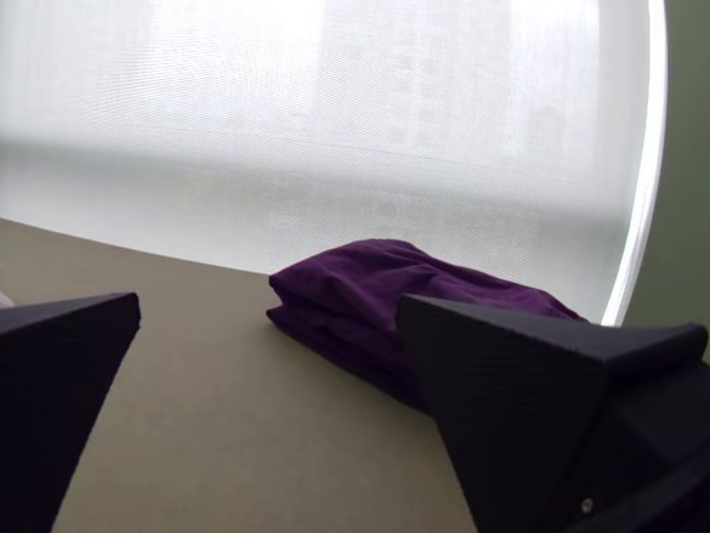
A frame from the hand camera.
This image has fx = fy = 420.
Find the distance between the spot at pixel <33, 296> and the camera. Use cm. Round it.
35
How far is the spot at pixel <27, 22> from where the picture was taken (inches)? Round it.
19
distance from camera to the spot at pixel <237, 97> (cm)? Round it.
57
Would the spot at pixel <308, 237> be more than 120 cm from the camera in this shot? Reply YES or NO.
NO
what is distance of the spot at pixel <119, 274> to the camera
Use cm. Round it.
47
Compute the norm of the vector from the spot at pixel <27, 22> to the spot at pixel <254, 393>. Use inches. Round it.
30
